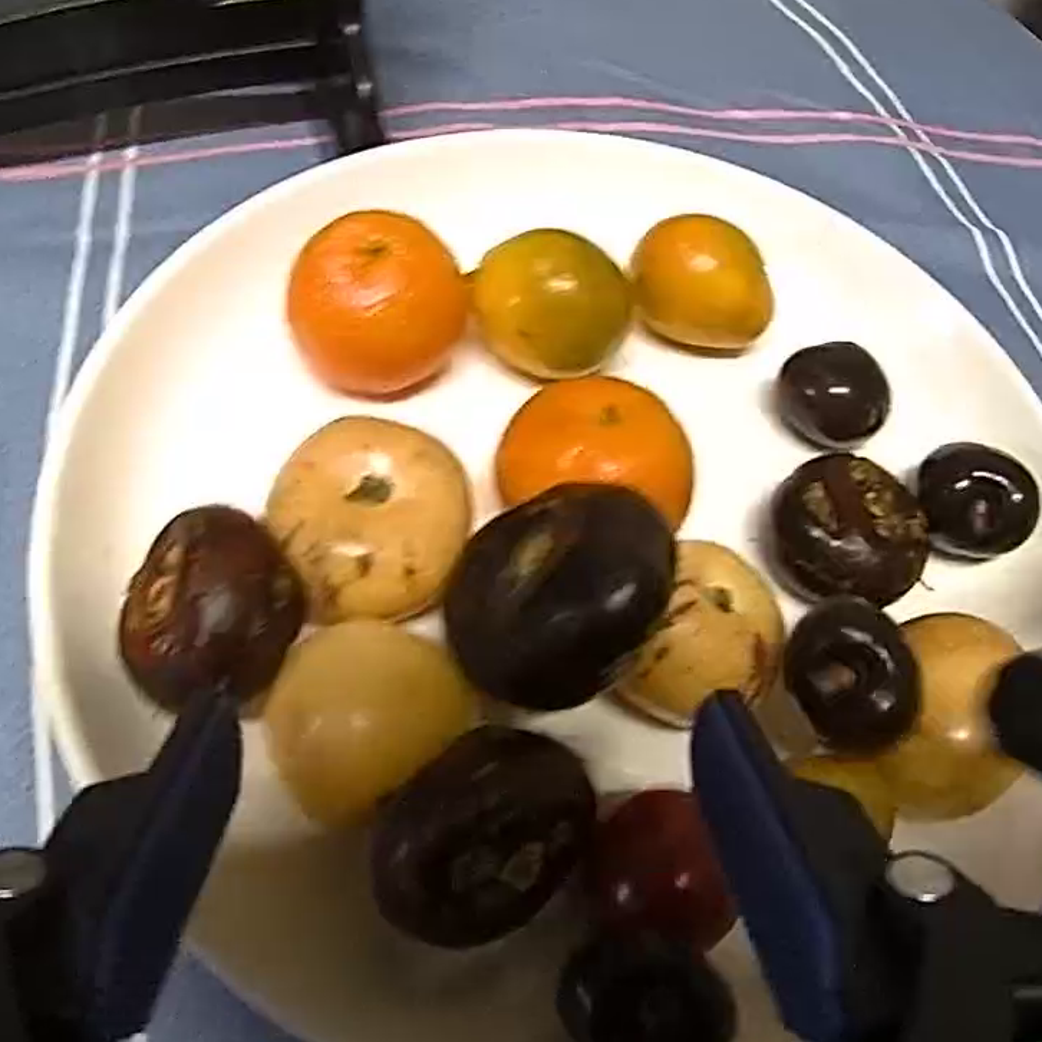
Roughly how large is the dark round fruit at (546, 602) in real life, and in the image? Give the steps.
Actual size ≈ 4.3 cm
Edges: (480, 689), (634, 491)
Size in pixels = √((634 − 480)² + (689 − 491)²) = 251 px
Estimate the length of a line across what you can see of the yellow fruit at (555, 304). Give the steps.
Actual size ≈ 3.9 cm
Edges: (472, 304), (629, 304)
Size in pixels = 629 − 472 = 157 px
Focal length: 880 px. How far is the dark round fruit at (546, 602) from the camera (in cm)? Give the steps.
Distance = focal length × actual size ÷ size in pixels = 880 × 4.3 ÷ 251 = 15.1 cm
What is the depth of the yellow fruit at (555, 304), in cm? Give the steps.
Distance = focal length × actual size ÷ size in pixels = 880 × 3.9 ÷ 157 = 21.9 cm
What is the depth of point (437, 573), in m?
0.173
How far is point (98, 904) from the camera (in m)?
0.072
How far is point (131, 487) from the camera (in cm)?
18.8
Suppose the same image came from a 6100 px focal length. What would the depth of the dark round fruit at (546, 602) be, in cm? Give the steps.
Distance = focal length × actual size ÷ size in pixels = 6100 × 4.3 ÷ 251 = 104.5 cm
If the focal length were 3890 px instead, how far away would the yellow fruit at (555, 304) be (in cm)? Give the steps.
Distance = focal length × actual size ÷ size in pixels = 3890 × 3.9 ÷ 157 = 96.6 cm
